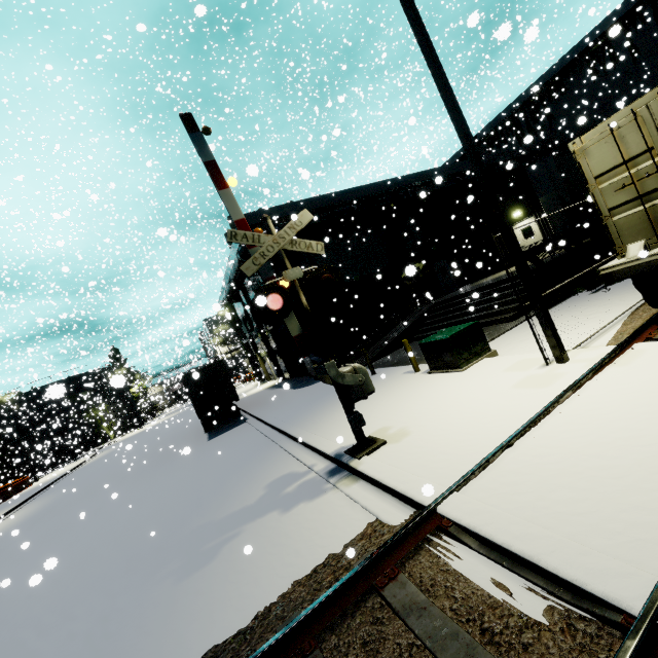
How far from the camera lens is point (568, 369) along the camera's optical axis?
6.34 m

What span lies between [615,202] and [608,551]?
22.6 ft

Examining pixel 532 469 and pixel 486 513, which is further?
pixel 532 469

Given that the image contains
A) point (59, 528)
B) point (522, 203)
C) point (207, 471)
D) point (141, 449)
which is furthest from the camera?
point (141, 449)

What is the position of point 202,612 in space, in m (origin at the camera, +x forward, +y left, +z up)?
(4.43, 1.71, -3.81)

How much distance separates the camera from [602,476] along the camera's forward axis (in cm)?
343

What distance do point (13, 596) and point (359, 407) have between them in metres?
9.48

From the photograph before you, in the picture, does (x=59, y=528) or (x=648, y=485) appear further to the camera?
(x=59, y=528)

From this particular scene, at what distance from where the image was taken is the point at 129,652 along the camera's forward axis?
14.0 feet

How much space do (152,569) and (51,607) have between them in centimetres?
230

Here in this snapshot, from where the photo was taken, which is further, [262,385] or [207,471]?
[262,385]

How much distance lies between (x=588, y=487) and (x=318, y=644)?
122 inches

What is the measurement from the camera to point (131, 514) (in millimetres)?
10172

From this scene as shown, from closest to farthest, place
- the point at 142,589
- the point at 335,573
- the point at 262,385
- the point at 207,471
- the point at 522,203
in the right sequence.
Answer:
the point at 335,573
the point at 142,589
the point at 207,471
the point at 522,203
the point at 262,385

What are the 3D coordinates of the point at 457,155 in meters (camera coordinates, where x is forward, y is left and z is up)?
(38.78, -15.09, 20.42)

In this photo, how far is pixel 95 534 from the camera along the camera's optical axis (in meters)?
9.80

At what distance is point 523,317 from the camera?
13.0m

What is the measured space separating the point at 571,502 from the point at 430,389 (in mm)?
5551

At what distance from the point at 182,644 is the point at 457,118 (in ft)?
31.6

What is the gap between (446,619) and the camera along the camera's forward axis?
9.30 ft

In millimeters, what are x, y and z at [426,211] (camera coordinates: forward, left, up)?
(25125, -7420, 8990)

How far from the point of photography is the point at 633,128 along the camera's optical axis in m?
6.03

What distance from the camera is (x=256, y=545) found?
5.46 m
